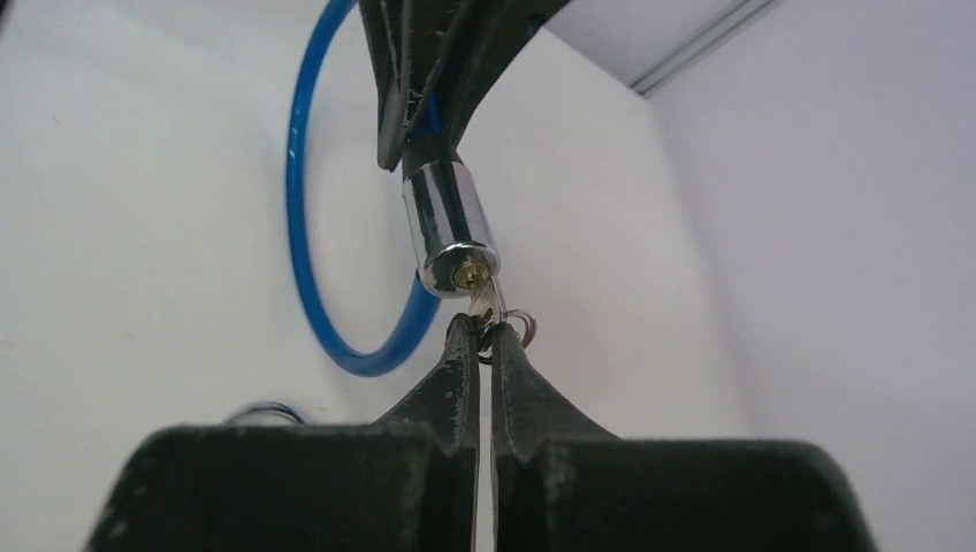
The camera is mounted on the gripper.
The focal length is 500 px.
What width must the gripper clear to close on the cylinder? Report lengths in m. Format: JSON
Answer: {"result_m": 0.023}
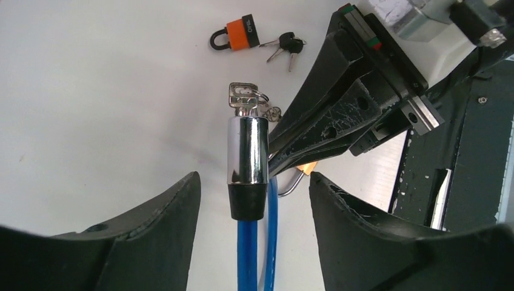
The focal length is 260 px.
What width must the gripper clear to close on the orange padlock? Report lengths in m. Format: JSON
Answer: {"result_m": 0.041}
